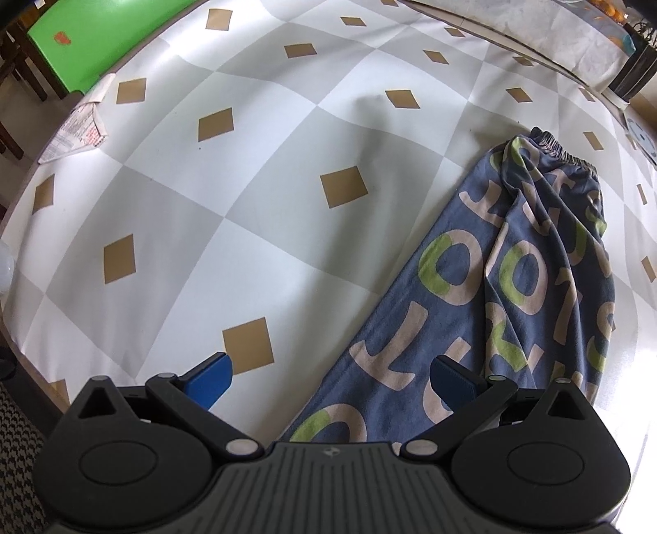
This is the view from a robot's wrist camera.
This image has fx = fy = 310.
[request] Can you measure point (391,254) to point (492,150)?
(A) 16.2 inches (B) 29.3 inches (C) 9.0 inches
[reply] (C)
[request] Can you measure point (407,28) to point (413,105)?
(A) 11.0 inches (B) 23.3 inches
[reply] (A)
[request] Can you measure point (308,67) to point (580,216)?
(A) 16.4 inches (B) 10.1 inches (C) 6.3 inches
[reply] (A)
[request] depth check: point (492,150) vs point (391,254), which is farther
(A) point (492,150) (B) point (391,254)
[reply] (A)
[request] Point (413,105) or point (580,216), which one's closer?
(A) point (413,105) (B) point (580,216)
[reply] (B)
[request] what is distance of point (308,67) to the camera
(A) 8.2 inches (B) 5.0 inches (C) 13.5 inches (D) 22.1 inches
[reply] (C)
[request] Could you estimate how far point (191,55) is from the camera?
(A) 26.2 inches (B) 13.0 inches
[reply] (B)
